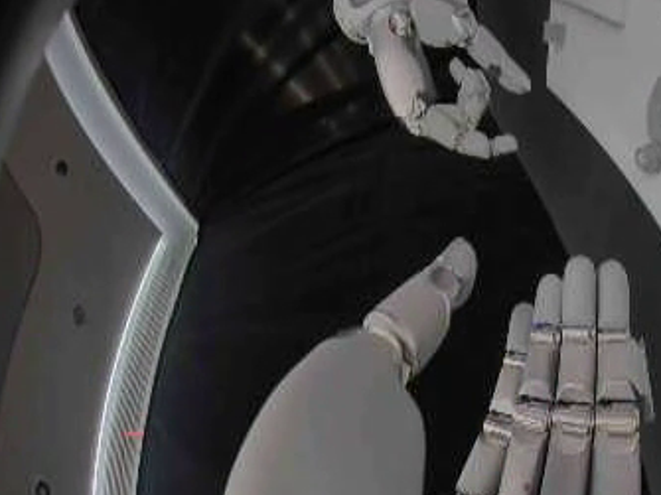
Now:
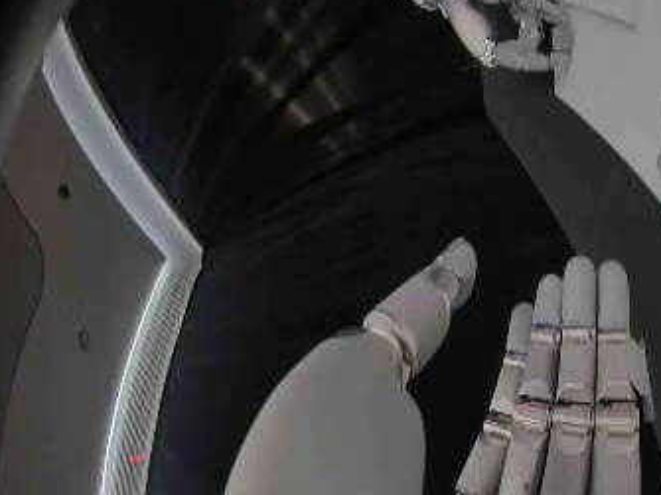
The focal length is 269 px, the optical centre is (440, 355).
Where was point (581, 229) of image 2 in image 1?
[568, 221]
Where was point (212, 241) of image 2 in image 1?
[208, 218]
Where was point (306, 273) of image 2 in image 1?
[302, 251]
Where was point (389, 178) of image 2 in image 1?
[387, 160]
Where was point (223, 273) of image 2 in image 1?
[220, 249]
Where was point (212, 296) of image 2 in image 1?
[208, 272]
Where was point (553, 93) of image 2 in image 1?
[545, 84]
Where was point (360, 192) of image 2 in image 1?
[357, 172]
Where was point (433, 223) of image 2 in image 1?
[428, 207]
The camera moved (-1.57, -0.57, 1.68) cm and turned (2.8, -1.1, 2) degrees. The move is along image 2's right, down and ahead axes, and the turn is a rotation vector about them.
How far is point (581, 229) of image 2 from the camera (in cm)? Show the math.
Match in image 1: (568, 221)
Lens distortion: too large to triangulate
Depth ≈ 37.5 cm
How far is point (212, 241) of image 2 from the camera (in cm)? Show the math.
Match in image 1: (208, 218)
Lens distortion: too large to triangulate
Depth ≈ 138.1 cm
